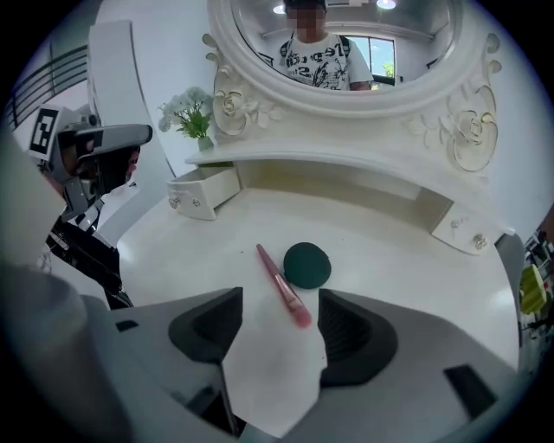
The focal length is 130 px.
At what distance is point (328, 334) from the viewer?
68 mm

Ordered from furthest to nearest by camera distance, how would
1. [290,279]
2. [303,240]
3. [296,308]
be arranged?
[303,240] → [290,279] → [296,308]

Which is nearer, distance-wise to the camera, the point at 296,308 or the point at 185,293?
the point at 296,308

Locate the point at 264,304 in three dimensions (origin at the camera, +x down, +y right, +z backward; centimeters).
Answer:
(8.6, -1.5, -12.5)

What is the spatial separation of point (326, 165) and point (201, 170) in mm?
323

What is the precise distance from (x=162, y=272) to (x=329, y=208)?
299 millimetres

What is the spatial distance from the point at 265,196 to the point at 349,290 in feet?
0.720

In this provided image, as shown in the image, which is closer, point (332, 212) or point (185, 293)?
point (185, 293)

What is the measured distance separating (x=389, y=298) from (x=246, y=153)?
0.294 m

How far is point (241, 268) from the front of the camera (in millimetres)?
159

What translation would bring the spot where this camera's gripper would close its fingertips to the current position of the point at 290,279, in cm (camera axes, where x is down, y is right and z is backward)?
(0.7, 1.9, -2.6)

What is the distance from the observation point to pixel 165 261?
0.572 feet

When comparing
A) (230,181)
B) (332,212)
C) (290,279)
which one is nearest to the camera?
(290,279)

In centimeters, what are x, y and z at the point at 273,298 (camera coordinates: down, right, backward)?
(8.0, -0.6, -12.9)

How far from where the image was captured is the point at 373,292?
0.118 meters

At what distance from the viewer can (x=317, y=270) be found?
134mm

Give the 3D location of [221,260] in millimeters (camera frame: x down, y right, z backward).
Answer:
(50, -80, -170)

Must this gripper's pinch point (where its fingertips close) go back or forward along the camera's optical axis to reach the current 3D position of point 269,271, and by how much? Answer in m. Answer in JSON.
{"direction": "forward", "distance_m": 0.040}

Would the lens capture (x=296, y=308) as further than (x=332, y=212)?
No

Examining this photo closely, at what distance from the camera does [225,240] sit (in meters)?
0.195

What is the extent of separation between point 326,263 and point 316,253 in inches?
0.63

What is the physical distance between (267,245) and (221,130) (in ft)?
1.187

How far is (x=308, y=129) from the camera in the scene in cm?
23.7

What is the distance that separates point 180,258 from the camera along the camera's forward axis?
0.580 feet

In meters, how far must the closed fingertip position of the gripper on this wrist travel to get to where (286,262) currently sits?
0.041

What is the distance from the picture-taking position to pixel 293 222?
0.676 ft

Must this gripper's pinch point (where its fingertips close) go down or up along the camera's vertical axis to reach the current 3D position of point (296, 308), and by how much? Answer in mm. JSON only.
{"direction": "down", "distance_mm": 25}
